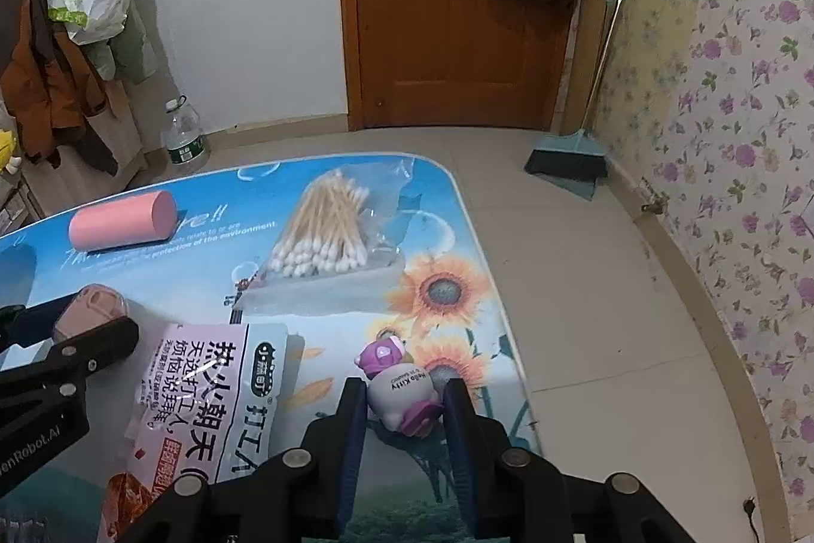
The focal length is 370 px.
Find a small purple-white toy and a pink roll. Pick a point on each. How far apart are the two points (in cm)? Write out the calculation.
Small purple-white toy: pixel (383, 352), depth ≈ 12.6 cm
Pink roll: pixel (144, 217), depth ≈ 18.2 cm
Difference in the image plane ≈ 16.8 cm
Depth difference = 18.2 - 12.6 = 5.6 cm
Total distance = √(difference in the image plane² + depth difference²) = √(16.8² + 5.6²) = 17.7 cm
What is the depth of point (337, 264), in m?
0.167
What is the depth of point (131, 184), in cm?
126.2
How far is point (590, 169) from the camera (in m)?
1.135
